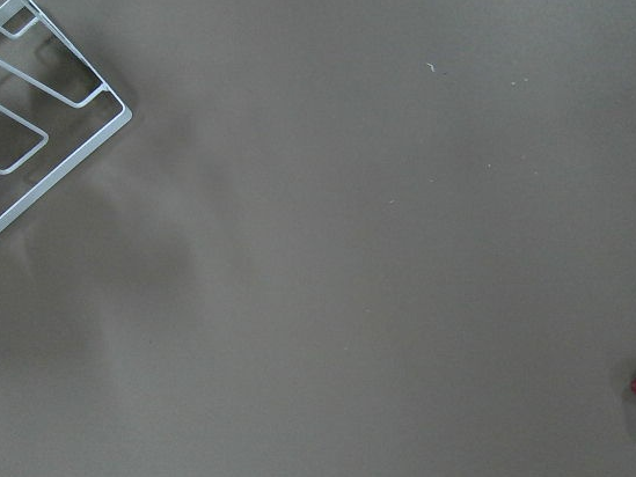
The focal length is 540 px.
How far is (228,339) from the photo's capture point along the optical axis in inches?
15.11

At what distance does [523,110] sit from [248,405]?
11.43 inches

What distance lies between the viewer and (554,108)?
397mm

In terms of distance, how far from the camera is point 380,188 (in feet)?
1.294

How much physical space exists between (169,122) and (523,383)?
31.8 cm

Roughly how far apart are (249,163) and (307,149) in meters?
0.044

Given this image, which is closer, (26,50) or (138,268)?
(138,268)

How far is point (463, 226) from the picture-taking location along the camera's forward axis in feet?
1.271

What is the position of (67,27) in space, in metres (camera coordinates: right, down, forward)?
(-0.197, -0.166, 0.423)

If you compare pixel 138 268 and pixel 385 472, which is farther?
pixel 138 268

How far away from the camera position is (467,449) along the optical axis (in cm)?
36.6

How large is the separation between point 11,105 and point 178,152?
0.458 feet

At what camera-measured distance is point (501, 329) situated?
1.234 feet

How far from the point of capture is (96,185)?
40.4 centimetres

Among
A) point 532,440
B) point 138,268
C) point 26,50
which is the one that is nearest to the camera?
point 532,440

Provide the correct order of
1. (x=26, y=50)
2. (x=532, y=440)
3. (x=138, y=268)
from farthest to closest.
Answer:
1. (x=26, y=50)
2. (x=138, y=268)
3. (x=532, y=440)

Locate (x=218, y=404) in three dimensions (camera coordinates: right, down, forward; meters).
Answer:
(-0.071, 0.118, 0.378)

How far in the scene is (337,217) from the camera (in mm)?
393

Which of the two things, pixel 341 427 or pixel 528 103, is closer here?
pixel 341 427

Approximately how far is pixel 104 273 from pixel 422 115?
0.858 feet

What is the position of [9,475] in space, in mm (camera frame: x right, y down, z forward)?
(-221, 170, 377)

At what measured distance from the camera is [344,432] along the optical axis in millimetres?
371

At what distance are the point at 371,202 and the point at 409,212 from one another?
2.8 cm
